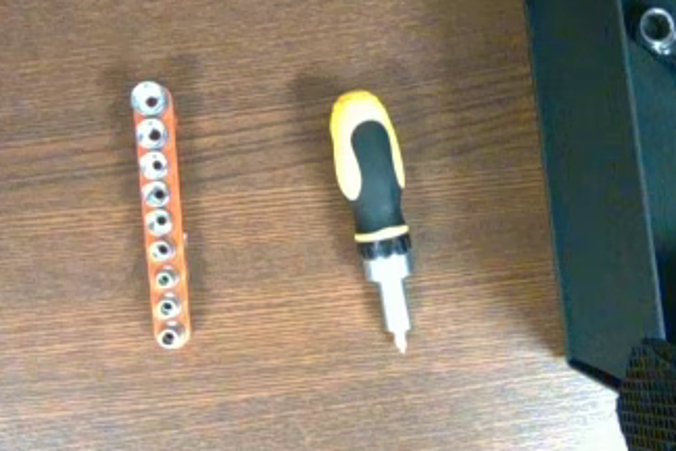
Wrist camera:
Q1. Figure out whether the screwdriver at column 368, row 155 lies left or right of the hand.
A1. right

Q2. Figure out whether the wrench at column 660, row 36 lies left or right of the hand.
A2. right

Q3. How far should I advance the hand so its fingertips are level with the wrench? Roughly is fine. Say it as you would aloud.
A3. twenty-five centimetres

